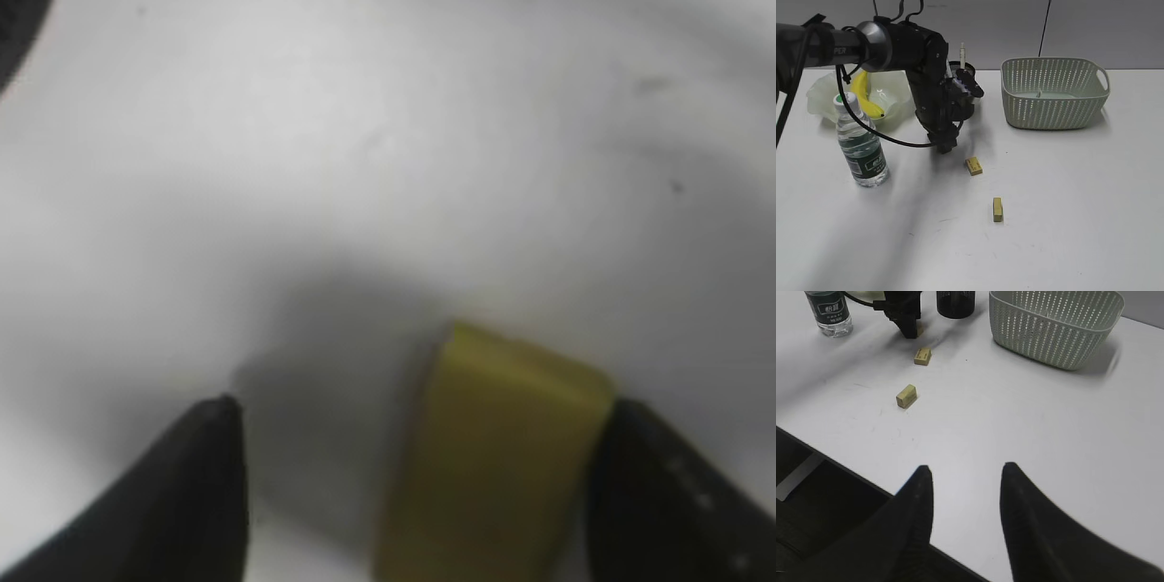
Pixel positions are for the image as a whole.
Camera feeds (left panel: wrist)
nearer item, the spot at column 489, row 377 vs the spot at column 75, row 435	The spot at column 489, row 377.
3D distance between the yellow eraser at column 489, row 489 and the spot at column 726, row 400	3.4 centimeters.
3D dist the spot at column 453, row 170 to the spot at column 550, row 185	1.3 centimeters.
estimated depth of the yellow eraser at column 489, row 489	12.0 centimeters.
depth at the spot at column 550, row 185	11.9 centimeters.
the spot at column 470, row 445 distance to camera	11.9 centimeters.
